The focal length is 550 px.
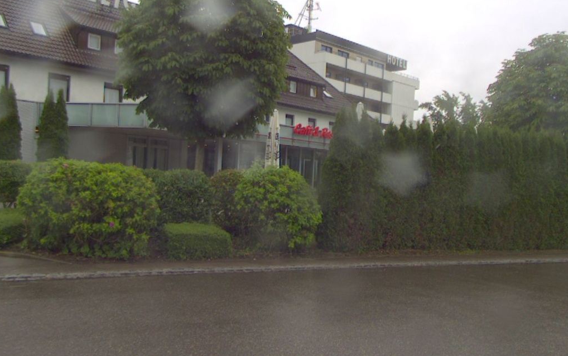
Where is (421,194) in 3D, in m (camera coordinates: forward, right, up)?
(12.89, 3.12, -0.38)

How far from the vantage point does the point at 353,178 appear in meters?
11.8

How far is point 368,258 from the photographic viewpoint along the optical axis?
11933mm

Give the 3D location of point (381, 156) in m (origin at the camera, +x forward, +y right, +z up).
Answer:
(12.36, 2.14, 0.45)

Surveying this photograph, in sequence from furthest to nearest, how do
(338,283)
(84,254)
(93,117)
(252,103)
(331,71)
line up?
(331,71) > (93,117) > (252,103) > (338,283) > (84,254)

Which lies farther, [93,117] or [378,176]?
[93,117]

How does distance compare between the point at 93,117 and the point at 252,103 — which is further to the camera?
the point at 93,117

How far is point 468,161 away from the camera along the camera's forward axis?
44.3 feet

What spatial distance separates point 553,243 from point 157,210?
1039 centimetres

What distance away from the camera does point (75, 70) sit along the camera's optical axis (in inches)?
1123

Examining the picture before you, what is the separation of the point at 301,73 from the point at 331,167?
3280 cm

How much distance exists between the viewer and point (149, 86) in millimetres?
14526

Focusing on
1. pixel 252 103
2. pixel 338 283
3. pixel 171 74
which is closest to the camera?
pixel 338 283

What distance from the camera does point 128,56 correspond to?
49.3ft

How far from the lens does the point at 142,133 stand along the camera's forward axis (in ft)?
86.2

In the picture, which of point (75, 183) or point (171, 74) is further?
point (171, 74)

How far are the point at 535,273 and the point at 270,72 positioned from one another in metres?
8.50

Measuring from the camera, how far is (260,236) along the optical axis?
1156cm

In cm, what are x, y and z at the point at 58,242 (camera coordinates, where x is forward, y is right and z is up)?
(951, -403, -110)

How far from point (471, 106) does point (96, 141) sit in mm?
68489

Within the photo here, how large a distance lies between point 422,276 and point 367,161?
2959mm

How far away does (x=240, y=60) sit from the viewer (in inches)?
565

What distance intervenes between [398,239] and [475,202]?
7.77 ft
